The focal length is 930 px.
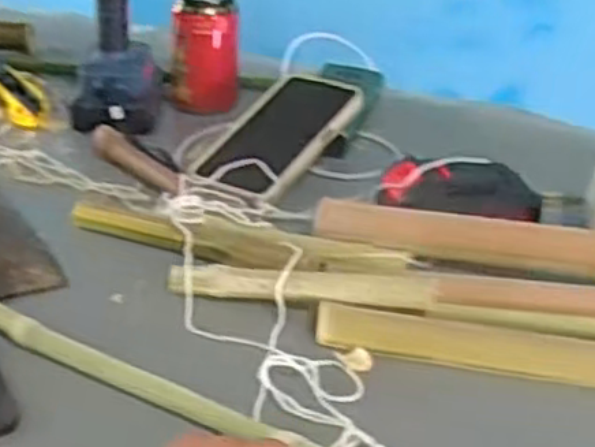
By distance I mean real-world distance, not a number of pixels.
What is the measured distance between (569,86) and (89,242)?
0.98 m

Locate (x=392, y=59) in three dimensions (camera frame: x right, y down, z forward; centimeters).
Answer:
(15.5, -26.8, 153.4)

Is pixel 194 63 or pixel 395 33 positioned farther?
pixel 395 33

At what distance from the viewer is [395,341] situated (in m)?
0.57

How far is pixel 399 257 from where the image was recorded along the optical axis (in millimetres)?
655

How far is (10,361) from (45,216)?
0.615 ft

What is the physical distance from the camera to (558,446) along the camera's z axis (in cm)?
50.2

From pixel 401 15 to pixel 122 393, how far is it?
110.6 centimetres

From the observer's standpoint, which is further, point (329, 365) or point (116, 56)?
point (116, 56)

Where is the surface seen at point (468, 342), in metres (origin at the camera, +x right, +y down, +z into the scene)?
(0.106, 0.073, 0.575)

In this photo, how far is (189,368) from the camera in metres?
0.54

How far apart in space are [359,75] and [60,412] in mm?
527

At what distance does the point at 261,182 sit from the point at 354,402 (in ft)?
0.85

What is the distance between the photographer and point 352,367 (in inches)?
21.82

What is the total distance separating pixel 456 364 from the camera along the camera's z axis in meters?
0.56

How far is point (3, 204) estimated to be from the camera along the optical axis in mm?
711

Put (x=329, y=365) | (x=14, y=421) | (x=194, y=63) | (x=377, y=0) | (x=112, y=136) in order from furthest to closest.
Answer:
(x=377, y=0) → (x=194, y=63) → (x=112, y=136) → (x=329, y=365) → (x=14, y=421)

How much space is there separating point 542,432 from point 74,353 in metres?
0.27

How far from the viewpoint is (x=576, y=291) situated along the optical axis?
0.61 m

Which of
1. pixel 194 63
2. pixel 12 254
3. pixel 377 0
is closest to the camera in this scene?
pixel 12 254

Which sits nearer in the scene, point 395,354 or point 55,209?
point 395,354

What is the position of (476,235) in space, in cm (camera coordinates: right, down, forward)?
(12.7, 0.9, 66.1)

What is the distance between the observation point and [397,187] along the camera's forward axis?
702 millimetres
